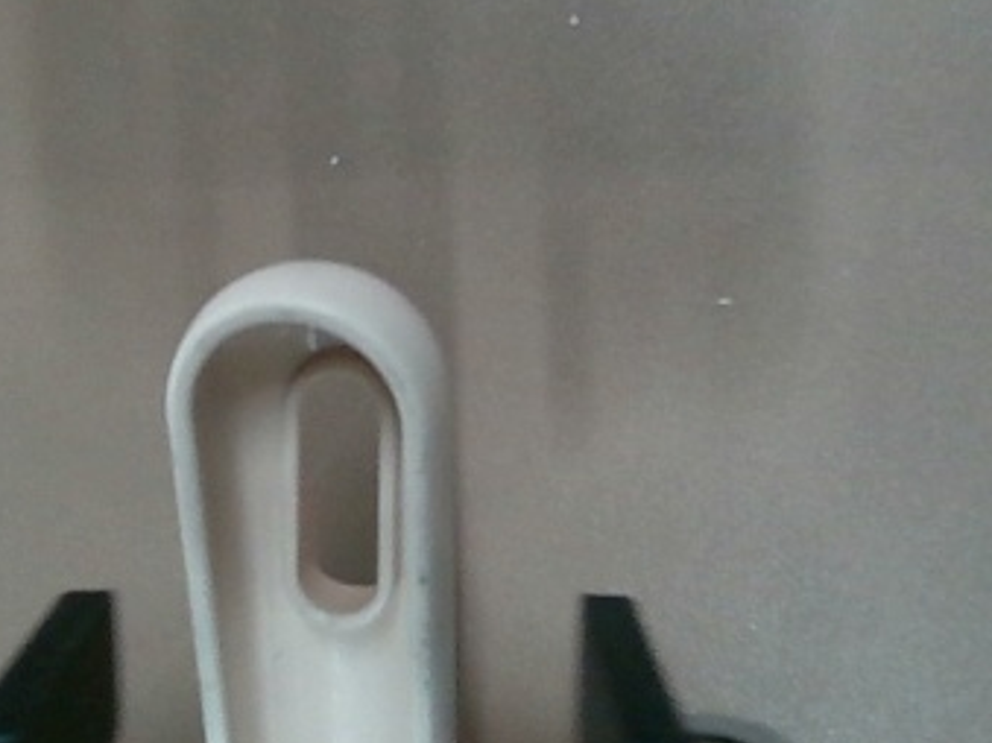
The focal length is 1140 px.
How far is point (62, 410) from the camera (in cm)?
23.3
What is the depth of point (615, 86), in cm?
20.8
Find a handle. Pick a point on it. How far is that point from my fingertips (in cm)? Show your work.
Where the fingertips would meet: pixel (344, 686), depth ≈ 16.4 cm
Handle: pixel (320, 598), depth ≈ 13.7 cm
Forward = object depth - fingertip depth = 13.7 - 16.4 = -2.7 cm
Right of the fingertips ≈ -0.1 cm
Down from the fingertips ≈ -2.1 cm
Total distance = √(forward² + right² + down²) = √((-2.7)² + (-0.1)² + (-2.1)²) = 3.4 cm
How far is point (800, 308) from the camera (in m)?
0.20
